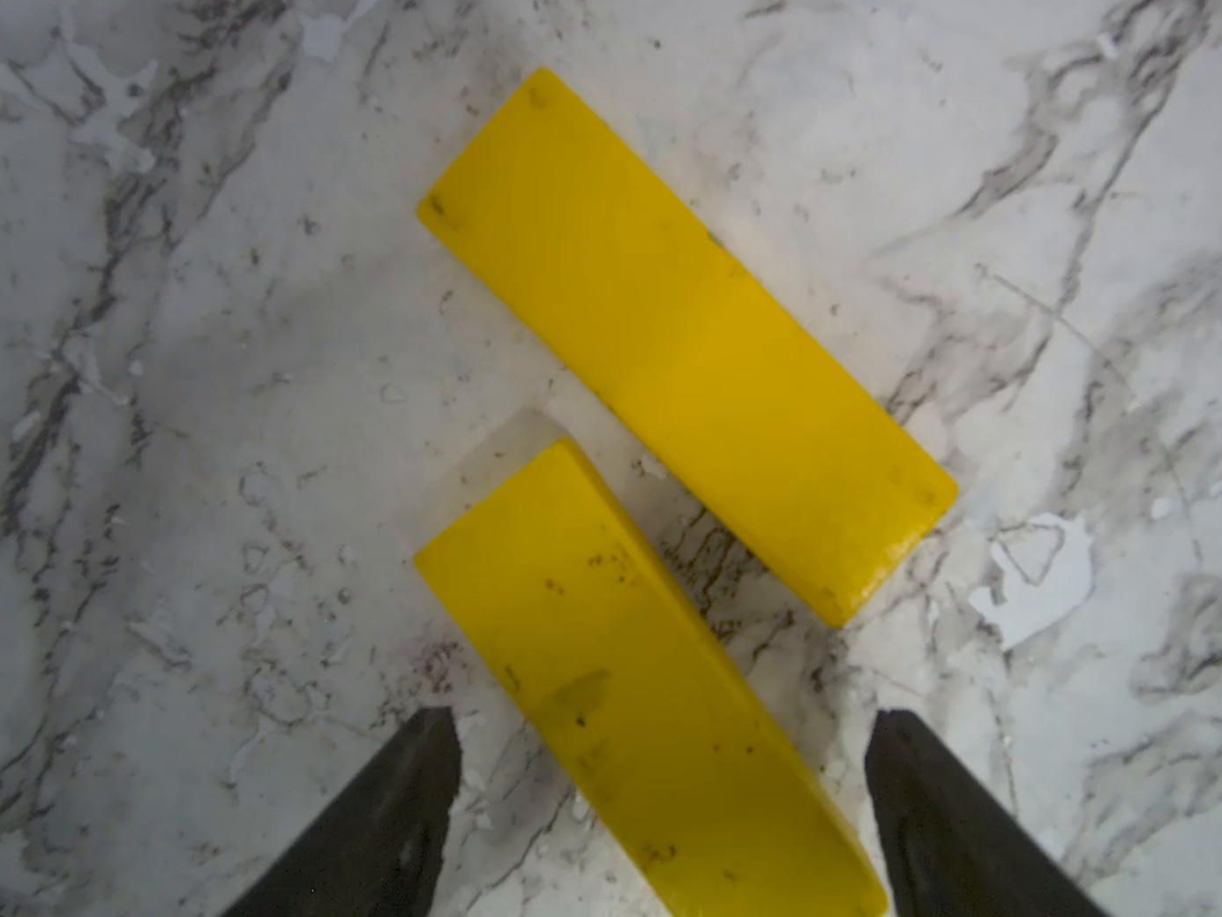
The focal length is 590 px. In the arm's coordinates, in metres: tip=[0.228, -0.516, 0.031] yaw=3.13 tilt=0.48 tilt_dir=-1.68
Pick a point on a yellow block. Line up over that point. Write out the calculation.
Yellow block: pixel (551, 208)
Where the gripper would land: (657, 733)
Offset right in the image ≈ -0.016 m
Offset up in the image ≈ 0.078 m
Image right, in the arm's axes = (cos(yaw), sin(yaw)) = (cos(3.13), sin(3.13)) = (-1.000, 0.012)
Image up, in the arm's axes = (-sin(yaw), cos(yaw)) = (-0.012, -1.000)
Move = offset right × image right + offset up × image up = -0.016 × (-1.000, 0.012) + 0.078 × (-0.012, -1.000) = (0.015, -0.078) m
Goal = tip + move = (0.228, -0.516) + (0.015, -0.078) = (0.243, -0.594) m
Distance to move = √(0.015² + (-0.078)²) = 0.079 m
Lined up already (within 0.02 m)? 0.079 ≥ 0.02, so no
